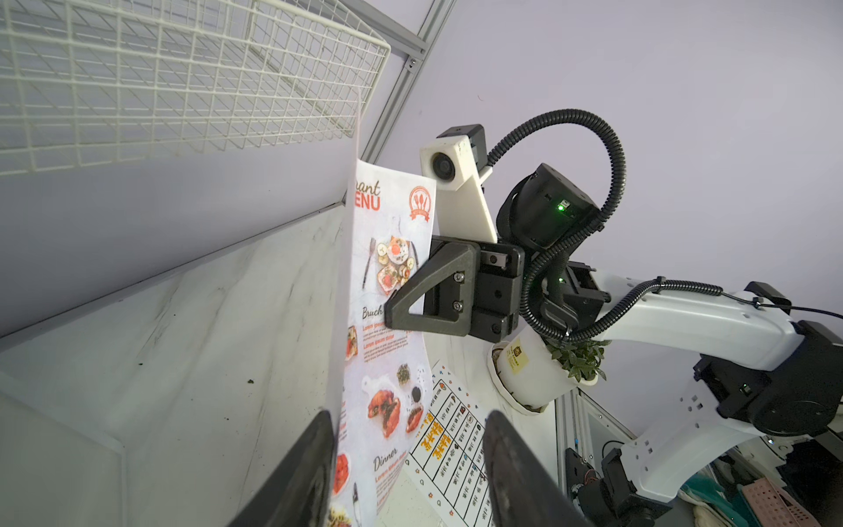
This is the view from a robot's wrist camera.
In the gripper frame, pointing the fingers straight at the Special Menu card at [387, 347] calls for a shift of 1.7 centimetres to the left and 4.4 centimetres down.
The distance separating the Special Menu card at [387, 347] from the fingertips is 9.5 centimetres.
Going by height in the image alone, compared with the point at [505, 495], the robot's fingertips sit higher.
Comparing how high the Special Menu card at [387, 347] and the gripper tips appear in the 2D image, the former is higher.
